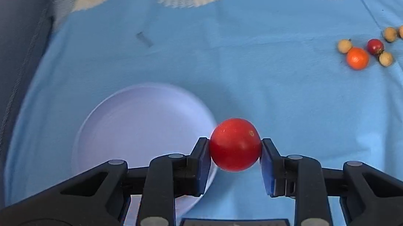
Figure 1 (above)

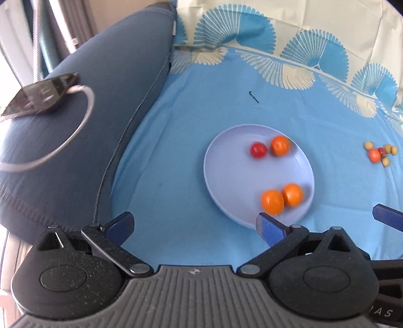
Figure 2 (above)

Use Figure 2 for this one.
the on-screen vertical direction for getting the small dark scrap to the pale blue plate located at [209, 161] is down
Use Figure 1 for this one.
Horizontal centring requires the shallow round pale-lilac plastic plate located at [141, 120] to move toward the right.
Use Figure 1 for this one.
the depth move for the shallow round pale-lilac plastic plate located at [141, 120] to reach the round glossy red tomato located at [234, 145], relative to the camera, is closer
